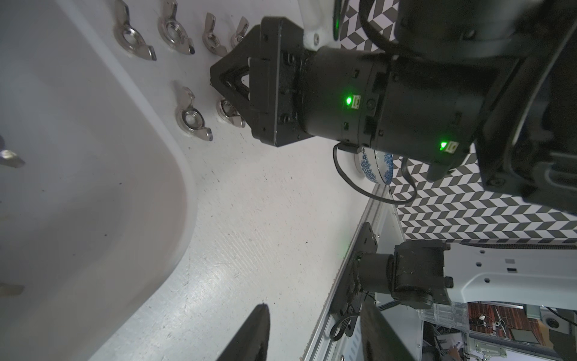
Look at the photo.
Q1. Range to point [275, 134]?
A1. 0.130 meters

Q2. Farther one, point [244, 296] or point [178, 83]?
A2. point [244, 296]

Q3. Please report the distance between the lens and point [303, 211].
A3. 0.270 meters

